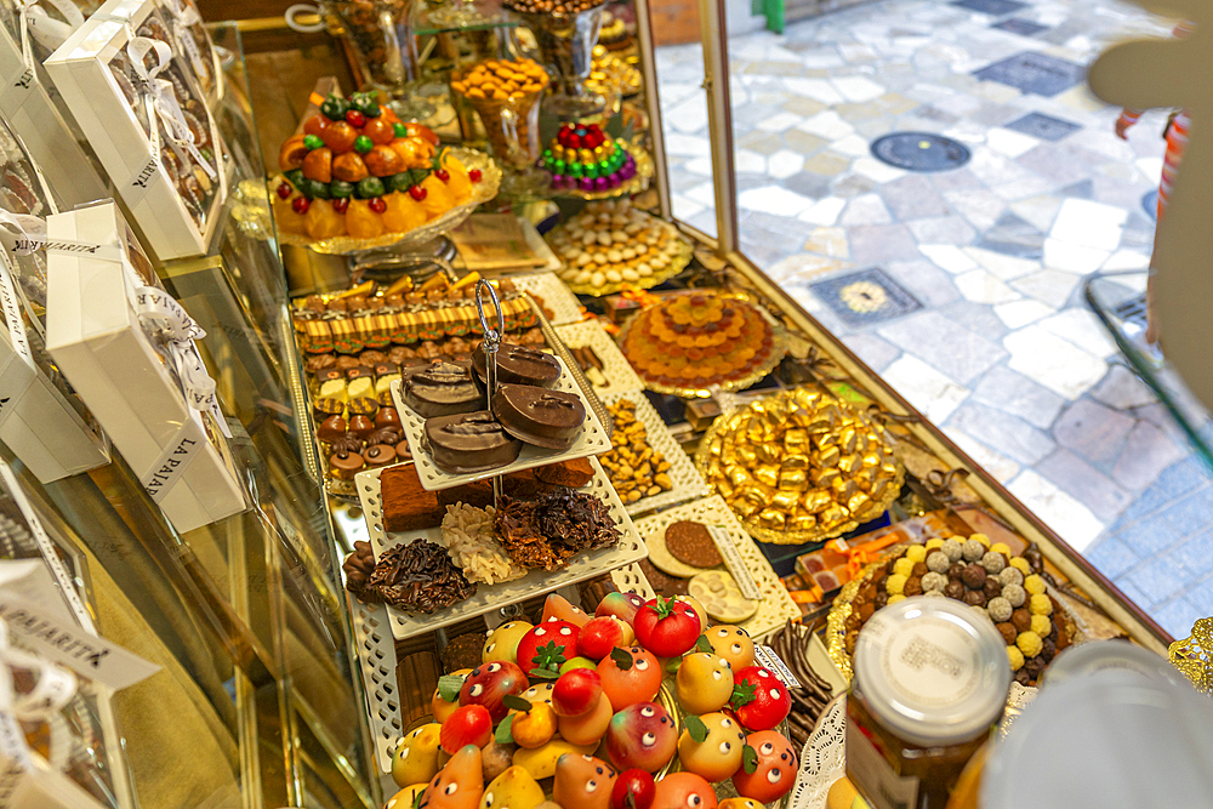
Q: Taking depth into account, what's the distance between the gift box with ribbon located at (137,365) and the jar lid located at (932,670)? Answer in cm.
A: Roughly 44.0 centimeters in a straight line.
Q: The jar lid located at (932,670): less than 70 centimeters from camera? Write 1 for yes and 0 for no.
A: 1
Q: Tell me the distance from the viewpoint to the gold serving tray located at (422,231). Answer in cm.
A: The depth is 110.6 centimeters.
